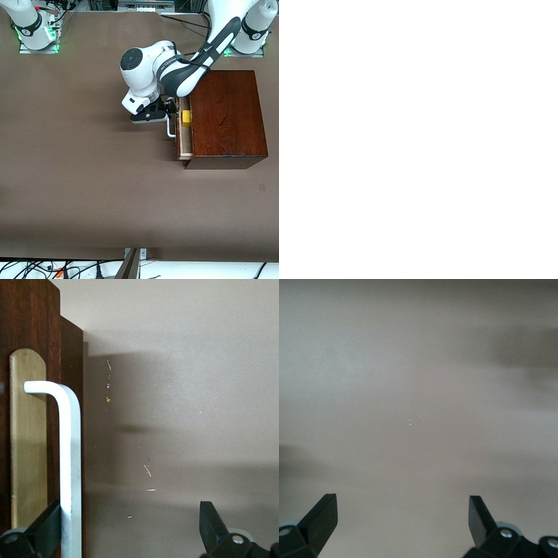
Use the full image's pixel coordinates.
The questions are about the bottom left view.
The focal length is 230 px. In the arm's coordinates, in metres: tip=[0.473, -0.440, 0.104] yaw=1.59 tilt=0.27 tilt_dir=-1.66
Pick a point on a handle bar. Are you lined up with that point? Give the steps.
Handle bar: at (69, 454)
Where the gripper would land: (164, 466)
Gap right in the image: about -0.027 m
Gap up in the image: about 0.045 m
Image right, in the arm's axes = (cos(yaw), sin(yaw)) = (cos(1.59), sin(1.59)) = (-0.019, 1.000)
Image up, in the arm's axes = (-sin(yaw), cos(yaw)) = (-1.000, -0.019)
Move = gap right * image right + gap up * image up = -0.027 * (-0.019, 1.000) + 0.045 * (-1.000, -0.019) = (-0.044, -0.028) m
New position = tip + move = (0.473, -0.440) + (-0.044, -0.028) = (0.429, -0.468) m
Distance to move = sqrt((-0.044)^2 + (-0.028)^2) = 0.052 m
Lined up (within 0.02 m)? 0.052 >= 0.02, so no
